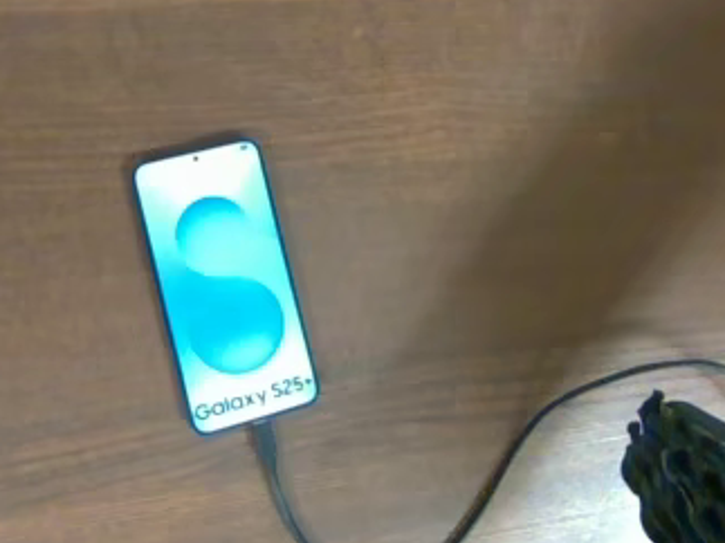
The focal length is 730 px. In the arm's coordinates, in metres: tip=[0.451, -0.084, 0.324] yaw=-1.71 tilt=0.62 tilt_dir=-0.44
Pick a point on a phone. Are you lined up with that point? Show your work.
Phone: pixel (205, 191)
Spot straight below the gripper: (192, 314)
Error right in the picture ≈ 0.005 m
Error up in the picture ≈ 0.069 m
Picture right, in the arm's axes = (cos(yaw), sin(yaw)) = (cos(-1.71), sin(-1.71)) = (-0.139, -0.990)
Picture up, in the arm's axes = (-sin(yaw), cos(yaw)) = (0.990, -0.139)
Move = error right × picture right + error up × picture up = 0.005 × (-0.139, -0.990) + 0.069 × (0.990, -0.139) = (0.068, -0.015) m
Goal = tip + move = (0.451, -0.084) + (0.068, -0.015) = (0.519, -0.099) m
Length of the move = √(0.068² + (-0.015)²) = 0.070 m
Lined up (within 0.02 m)? 0.070 ≥ 0.02, so no
